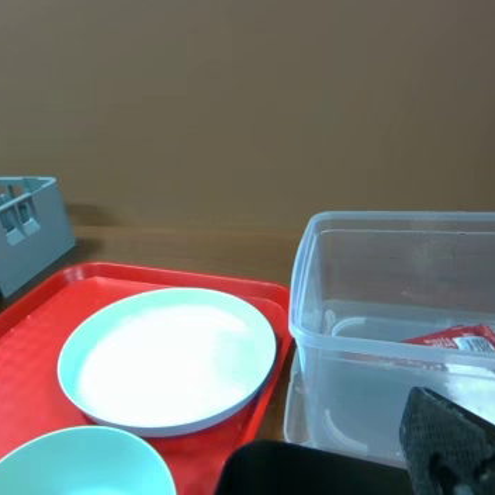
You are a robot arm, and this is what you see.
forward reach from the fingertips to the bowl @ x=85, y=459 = 125 mm
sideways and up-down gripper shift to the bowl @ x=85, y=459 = Left 60 mm and down 166 mm
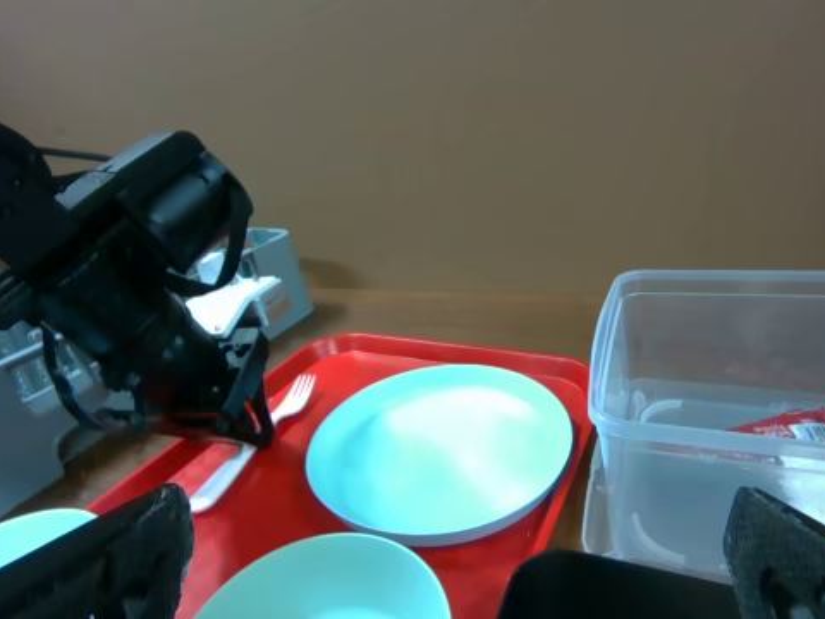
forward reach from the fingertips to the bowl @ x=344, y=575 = 125 mm
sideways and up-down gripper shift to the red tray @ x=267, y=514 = Left 127 mm and down 204 mm
